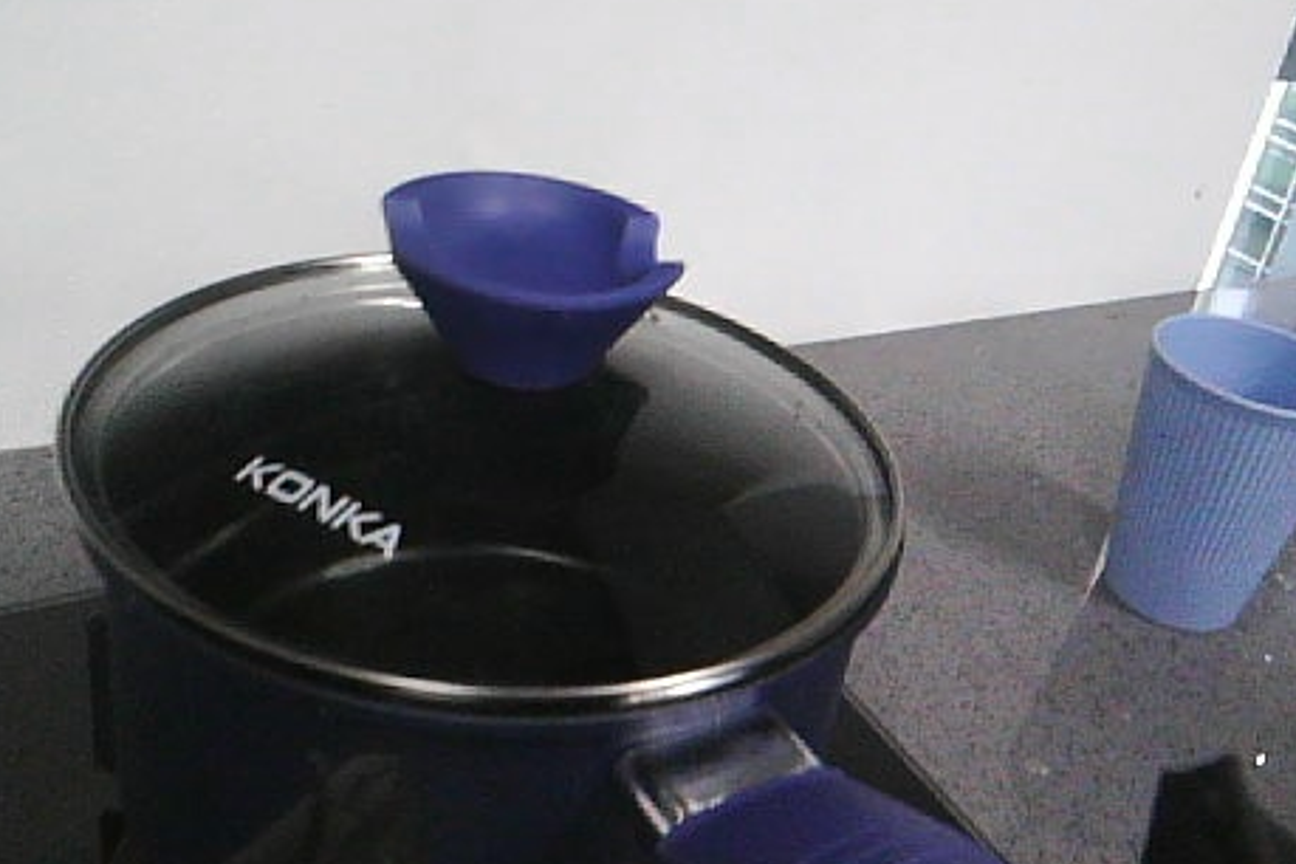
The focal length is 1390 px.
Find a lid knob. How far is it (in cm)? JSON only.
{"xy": [492, 247], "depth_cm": 27.6}
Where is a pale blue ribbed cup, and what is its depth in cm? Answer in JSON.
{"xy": [1246, 410], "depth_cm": 48.0}
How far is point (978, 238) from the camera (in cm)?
73.0
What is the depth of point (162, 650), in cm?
23.6
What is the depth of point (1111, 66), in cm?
71.7
